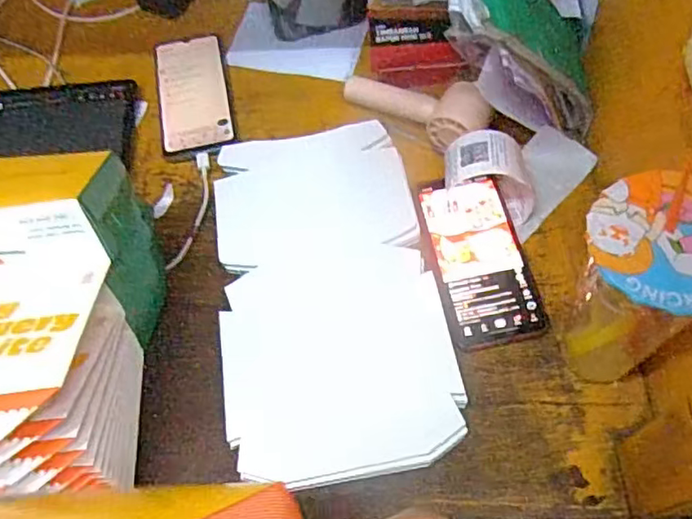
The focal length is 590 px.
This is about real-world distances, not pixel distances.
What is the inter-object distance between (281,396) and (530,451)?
0.195 meters

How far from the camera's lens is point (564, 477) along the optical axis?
42.8cm

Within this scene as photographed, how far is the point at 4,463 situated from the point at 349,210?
1.075 ft

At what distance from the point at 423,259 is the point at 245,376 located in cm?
17.9

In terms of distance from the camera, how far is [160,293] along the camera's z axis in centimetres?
50.7

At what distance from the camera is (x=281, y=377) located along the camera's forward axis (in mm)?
480

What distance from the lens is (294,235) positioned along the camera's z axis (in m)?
0.543

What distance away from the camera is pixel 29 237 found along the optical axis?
40.7 cm

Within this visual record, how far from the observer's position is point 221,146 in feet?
1.966

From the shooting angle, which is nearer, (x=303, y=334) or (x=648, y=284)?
(x=648, y=284)

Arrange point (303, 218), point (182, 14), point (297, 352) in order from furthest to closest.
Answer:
point (182, 14) → point (303, 218) → point (297, 352)

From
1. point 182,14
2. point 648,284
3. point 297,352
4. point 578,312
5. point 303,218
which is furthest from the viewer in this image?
point 182,14

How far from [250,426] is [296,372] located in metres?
0.055

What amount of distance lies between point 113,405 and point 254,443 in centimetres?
10.4

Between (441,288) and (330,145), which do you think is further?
(330,145)

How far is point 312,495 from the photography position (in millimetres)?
426

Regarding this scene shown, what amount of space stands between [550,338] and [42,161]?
399mm

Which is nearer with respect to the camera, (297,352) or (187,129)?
(297,352)

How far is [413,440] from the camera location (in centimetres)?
44.5

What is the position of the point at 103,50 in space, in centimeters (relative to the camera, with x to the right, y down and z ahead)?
(-27.8, -24.0, 69.5)

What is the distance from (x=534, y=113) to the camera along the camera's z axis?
54.8 cm

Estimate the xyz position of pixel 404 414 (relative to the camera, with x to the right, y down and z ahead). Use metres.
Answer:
(0.045, 0.120, 0.457)

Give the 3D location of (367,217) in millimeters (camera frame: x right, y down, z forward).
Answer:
(20, -39, 546)
